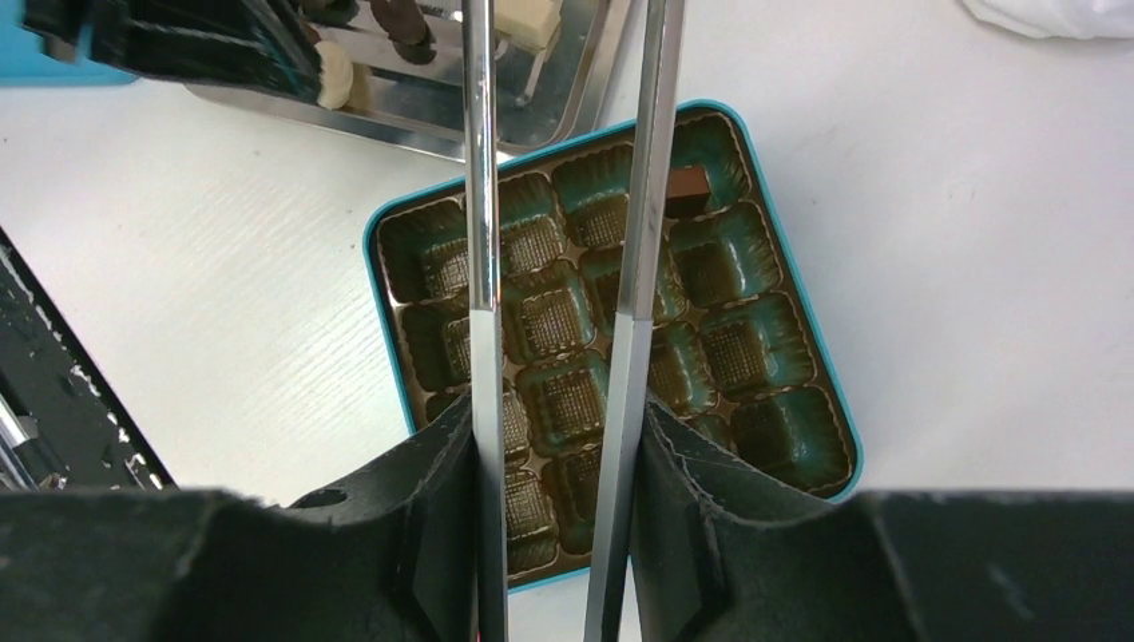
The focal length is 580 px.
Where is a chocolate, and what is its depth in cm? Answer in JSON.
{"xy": [686, 193], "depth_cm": 26.8}
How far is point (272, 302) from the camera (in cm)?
32.7
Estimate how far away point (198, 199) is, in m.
0.34
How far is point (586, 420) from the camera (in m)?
0.29
